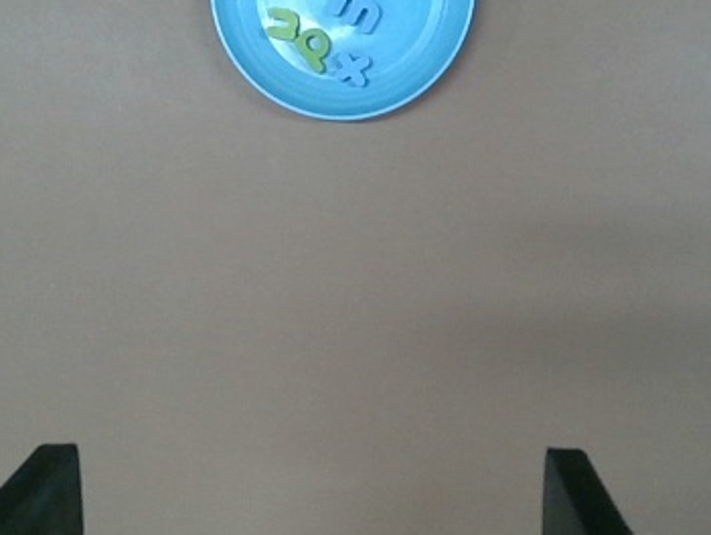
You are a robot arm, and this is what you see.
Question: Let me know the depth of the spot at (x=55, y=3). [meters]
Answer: The spot at (x=55, y=3) sits 0.600 meters from the camera.

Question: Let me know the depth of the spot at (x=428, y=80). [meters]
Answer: The spot at (x=428, y=80) sits 0.584 meters from the camera.

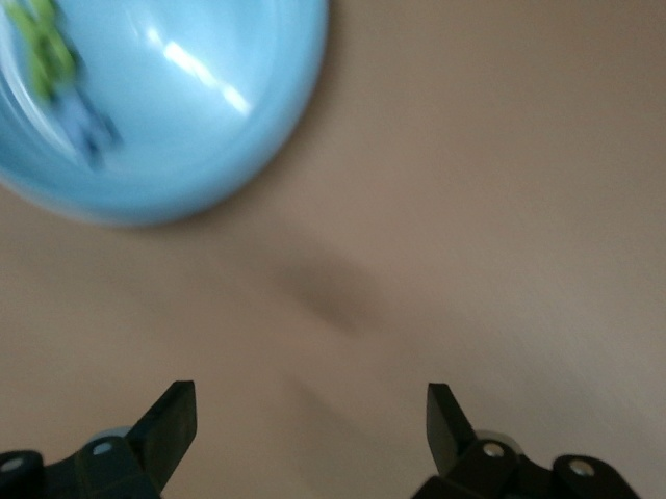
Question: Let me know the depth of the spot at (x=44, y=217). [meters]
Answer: The spot at (x=44, y=217) sits 0.219 meters from the camera.

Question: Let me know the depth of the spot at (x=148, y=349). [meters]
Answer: The spot at (x=148, y=349) sits 0.223 meters from the camera.

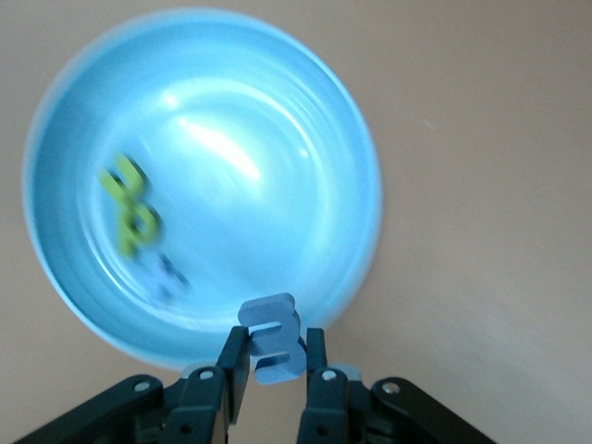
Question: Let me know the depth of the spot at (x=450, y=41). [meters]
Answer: The spot at (x=450, y=41) sits 0.216 meters from the camera.

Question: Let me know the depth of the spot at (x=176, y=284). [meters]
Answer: The spot at (x=176, y=284) sits 0.220 meters from the camera.

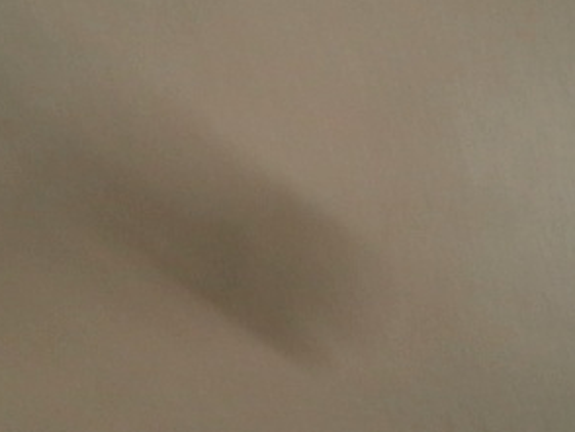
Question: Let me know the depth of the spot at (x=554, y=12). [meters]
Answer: The spot at (x=554, y=12) sits 0.187 meters from the camera.

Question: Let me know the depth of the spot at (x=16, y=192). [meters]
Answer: The spot at (x=16, y=192) sits 0.201 meters from the camera.

